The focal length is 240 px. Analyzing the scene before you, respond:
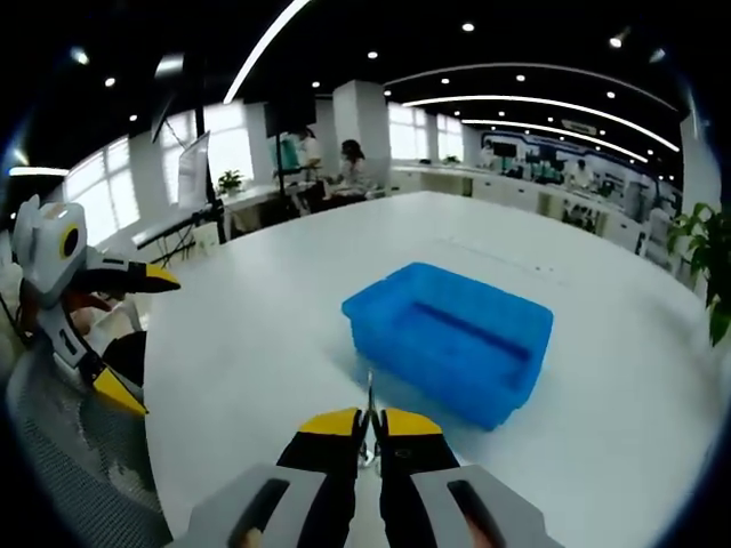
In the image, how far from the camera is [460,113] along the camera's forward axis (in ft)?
15.21

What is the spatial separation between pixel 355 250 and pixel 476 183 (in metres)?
2.51

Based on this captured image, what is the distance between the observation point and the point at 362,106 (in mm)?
3197

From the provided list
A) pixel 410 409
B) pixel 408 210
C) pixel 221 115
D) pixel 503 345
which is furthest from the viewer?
pixel 221 115

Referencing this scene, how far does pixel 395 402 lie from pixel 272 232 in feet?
1.92

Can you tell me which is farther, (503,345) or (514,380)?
(503,345)

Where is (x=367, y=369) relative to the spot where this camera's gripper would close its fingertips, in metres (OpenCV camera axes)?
(-0.005, 0.008, 0.087)

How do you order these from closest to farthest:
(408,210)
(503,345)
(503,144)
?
(503,345) < (408,210) < (503,144)

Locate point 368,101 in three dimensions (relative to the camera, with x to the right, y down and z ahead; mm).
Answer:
(0, -3306, 3199)

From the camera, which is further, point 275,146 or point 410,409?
point 275,146

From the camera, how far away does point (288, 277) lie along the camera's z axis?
0.38 meters

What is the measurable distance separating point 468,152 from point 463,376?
6.63m

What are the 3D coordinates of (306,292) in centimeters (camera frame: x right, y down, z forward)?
(-8.7, 0.0, 33.4)

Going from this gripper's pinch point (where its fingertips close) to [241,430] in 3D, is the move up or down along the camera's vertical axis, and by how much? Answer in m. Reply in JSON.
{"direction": "down", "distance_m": 0.051}

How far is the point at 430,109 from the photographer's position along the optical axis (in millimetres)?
4692

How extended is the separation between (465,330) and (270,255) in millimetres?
404

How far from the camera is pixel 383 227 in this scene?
575 mm

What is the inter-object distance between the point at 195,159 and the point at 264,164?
4014mm

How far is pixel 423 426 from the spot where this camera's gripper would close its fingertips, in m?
0.04

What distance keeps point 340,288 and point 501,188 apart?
8.325ft

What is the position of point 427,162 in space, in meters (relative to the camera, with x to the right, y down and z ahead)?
(1.499, -3.294, 5.351)

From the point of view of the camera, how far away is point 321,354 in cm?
23.1

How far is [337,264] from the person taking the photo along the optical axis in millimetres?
408

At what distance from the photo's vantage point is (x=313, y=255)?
0.45 metres

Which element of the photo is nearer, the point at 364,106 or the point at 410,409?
the point at 410,409

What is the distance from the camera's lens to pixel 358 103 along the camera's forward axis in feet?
10.24

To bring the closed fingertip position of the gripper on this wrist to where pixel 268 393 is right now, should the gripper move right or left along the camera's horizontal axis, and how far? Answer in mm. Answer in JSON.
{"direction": "left", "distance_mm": 92}
